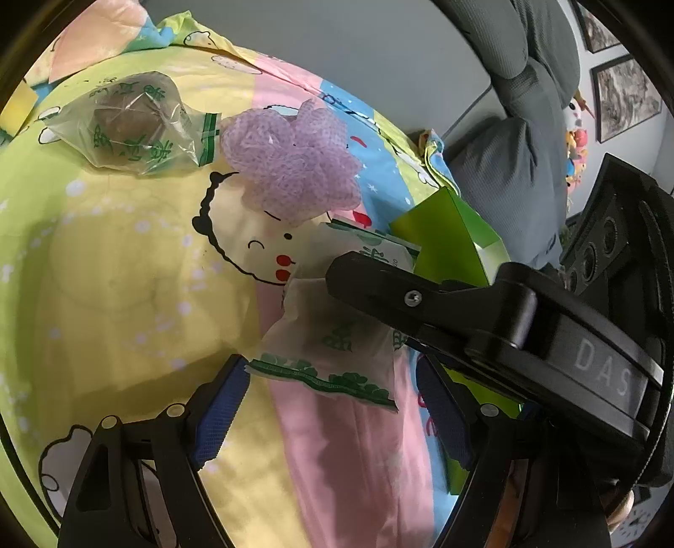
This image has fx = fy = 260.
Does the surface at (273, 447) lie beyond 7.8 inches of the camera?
No

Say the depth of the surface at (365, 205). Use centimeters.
From the viewpoint of this photo, the surface at (365, 205) is 24.8 centimeters away.

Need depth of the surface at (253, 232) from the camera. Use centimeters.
The range from the camera to the surface at (253, 232) is 15.4 centimeters.

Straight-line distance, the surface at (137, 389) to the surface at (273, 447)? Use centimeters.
A string stretched from the surface at (137, 389) to the surface at (273, 447) would measure 7.1 centimeters.

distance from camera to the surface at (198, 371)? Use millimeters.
From where the picture was taken, the surface at (198, 371) is about 103 millimeters away.

